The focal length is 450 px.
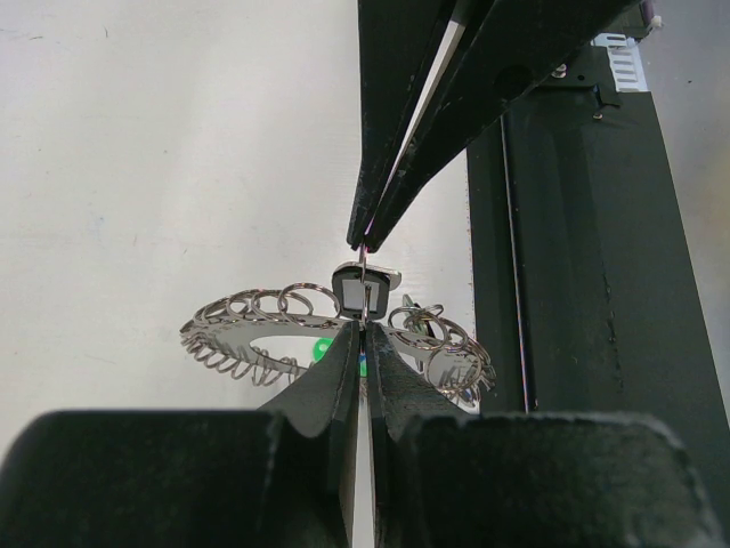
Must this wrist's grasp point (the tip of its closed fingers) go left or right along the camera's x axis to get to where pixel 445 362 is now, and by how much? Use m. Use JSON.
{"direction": "right", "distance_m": 0.034}

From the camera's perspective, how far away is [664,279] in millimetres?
335

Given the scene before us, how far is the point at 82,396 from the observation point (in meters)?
0.312

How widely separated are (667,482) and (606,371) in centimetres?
32.2

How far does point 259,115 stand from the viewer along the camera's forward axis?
15.58 inches

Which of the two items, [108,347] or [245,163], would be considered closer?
[108,347]

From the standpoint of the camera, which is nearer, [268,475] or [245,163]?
[268,475]

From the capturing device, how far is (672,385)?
1.010ft

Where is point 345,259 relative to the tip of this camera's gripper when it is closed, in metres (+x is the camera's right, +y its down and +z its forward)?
(-0.016, -0.034, 0.198)

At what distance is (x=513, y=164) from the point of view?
375 millimetres

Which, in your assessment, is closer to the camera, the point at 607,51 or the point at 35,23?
the point at 607,51

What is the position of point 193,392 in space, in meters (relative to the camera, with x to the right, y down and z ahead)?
(-0.122, 0.078, 0.313)

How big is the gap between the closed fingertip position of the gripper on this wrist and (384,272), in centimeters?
2.9

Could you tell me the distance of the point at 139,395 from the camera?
1.025ft

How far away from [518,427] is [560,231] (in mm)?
352

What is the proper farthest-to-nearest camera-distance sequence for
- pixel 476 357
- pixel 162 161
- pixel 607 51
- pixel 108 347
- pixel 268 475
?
pixel 607 51 > pixel 162 161 > pixel 108 347 > pixel 476 357 > pixel 268 475

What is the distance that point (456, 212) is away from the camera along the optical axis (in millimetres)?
363

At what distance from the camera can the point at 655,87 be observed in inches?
15.69

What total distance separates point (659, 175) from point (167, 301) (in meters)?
0.407

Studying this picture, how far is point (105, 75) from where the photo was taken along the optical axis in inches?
16.35

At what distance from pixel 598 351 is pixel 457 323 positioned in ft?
0.331

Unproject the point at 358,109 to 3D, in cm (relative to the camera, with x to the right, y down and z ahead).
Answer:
(-0.8, -15.3, 39.6)

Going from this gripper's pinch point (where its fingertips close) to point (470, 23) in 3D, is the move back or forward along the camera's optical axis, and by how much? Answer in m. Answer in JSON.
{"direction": "back", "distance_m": 0.060}

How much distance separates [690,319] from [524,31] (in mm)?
325

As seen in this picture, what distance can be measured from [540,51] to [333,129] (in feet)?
1.053

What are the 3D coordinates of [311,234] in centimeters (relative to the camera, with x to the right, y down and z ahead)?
(-4.4, -3.7, 35.4)

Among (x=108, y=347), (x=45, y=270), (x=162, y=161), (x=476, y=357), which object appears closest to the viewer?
(x=476, y=357)
